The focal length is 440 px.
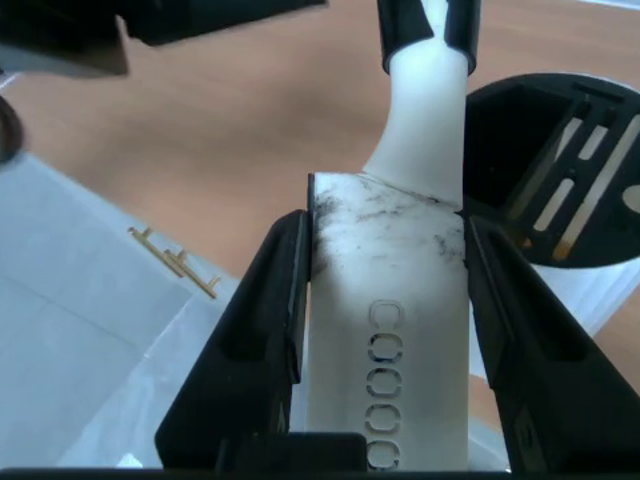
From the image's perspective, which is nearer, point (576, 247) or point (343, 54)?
point (576, 247)

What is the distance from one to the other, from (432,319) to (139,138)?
685 mm

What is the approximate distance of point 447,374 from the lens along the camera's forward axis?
0.11m

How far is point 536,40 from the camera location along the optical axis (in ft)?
2.04

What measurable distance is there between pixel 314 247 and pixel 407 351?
0.04 m

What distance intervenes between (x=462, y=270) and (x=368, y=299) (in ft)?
0.09

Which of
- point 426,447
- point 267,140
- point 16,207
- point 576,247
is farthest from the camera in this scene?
point 16,207

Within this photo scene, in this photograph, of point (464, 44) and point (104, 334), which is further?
point (104, 334)

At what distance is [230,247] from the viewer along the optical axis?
0.53m

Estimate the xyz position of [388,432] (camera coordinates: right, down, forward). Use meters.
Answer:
(0.018, 0.050, 0.111)

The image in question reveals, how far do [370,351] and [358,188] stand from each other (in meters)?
0.05

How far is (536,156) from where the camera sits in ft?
0.83

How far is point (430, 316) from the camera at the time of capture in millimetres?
115

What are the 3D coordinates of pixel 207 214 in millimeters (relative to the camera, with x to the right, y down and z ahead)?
(-142, -33, 568)

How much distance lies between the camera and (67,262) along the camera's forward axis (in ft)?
3.44

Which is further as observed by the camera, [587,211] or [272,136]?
[272,136]

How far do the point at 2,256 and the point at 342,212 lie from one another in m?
1.05

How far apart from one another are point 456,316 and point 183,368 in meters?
1.39

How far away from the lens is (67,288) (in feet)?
3.54

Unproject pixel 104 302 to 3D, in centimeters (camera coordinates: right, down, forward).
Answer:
(-55.7, 16.1, 117.6)

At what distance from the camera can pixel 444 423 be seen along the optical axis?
4.37 inches

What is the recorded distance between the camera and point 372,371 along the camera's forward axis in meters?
0.11

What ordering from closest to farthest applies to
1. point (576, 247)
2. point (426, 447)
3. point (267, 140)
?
point (426, 447)
point (576, 247)
point (267, 140)
